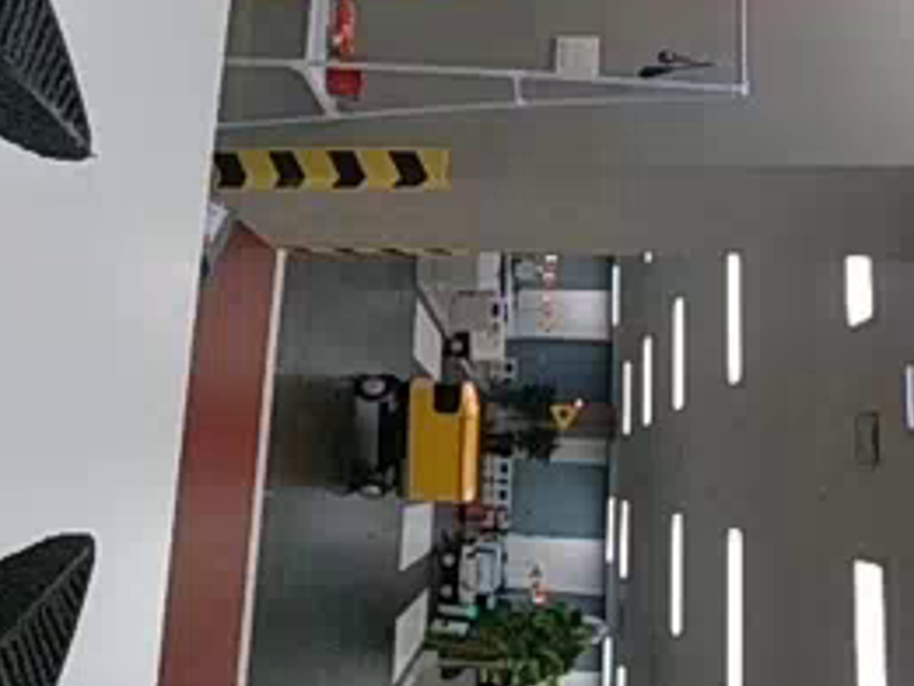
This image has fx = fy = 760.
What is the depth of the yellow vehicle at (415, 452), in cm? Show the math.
Real size ≈ 71.7 cm
Edge pixels: (412, 500), (420, 381)
Apparent size = √((420 − 412)² + (500 − 381)²) = 119 px
Distance from the camera = focal length × real size ÷ apparent size = 760 × 71.7 ÷ 119 = 457.9 cm
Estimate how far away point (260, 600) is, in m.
3.201
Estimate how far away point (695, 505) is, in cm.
759.2
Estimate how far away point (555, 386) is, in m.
12.170
